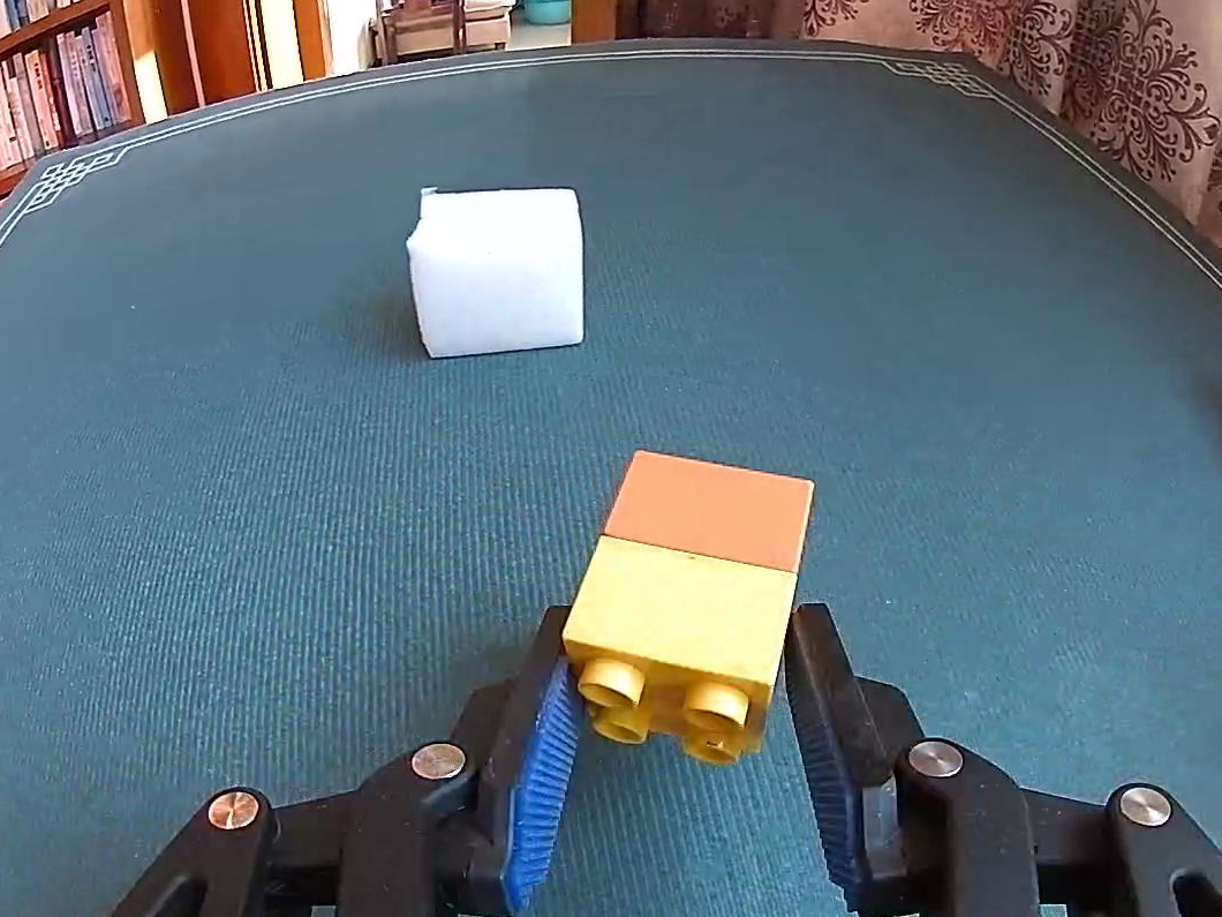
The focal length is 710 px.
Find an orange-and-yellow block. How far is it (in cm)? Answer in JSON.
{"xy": [685, 595], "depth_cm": 10.5}
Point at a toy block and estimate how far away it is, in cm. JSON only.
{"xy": [723, 512], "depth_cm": 11.5}
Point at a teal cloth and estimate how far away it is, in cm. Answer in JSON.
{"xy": [166, 523], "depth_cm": 16.8}
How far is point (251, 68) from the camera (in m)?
1.002
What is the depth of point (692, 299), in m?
0.252
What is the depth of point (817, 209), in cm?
30.5
